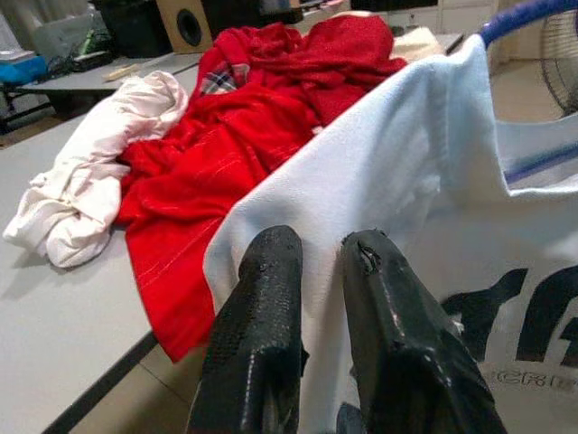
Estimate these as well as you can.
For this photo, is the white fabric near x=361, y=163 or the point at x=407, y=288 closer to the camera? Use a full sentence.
Between the white fabric near x=361, y=163 and the point at x=407, y=288, the lens is nearest to the point at x=407, y=288.

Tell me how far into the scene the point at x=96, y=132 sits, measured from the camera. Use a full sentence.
The camera is separated from the point at x=96, y=132 by 47.9 centimetres.

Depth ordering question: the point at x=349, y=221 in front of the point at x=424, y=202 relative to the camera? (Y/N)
Y

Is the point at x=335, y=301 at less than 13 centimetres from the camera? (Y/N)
Y

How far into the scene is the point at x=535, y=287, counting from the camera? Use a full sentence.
From the viewpoint of this photo, the point at x=535, y=287 is 17.0 centimetres away.

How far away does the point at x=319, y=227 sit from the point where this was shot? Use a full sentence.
The point at x=319, y=227 is at a depth of 10.2 centimetres.

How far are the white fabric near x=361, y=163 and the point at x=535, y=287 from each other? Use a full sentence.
The distance from the white fabric near x=361, y=163 to the point at x=535, y=287 is 12.4 centimetres.

